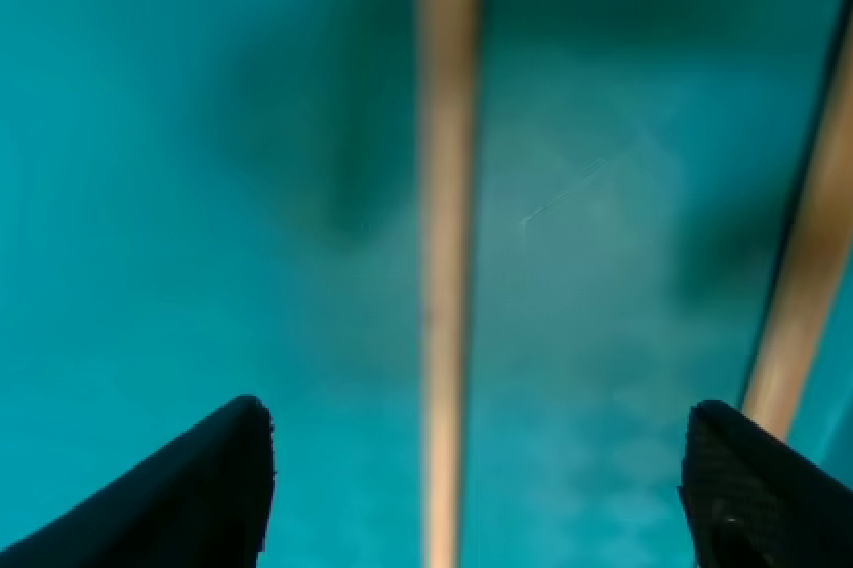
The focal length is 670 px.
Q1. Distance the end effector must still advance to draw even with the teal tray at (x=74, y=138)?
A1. 2.9 cm.

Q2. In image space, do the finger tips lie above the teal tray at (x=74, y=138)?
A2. No.

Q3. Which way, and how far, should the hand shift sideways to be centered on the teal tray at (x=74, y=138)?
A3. Left: 6.5 cm.

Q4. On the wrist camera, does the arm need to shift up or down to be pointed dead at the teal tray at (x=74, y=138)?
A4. Up.

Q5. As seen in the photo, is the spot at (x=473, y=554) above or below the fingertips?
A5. Below.

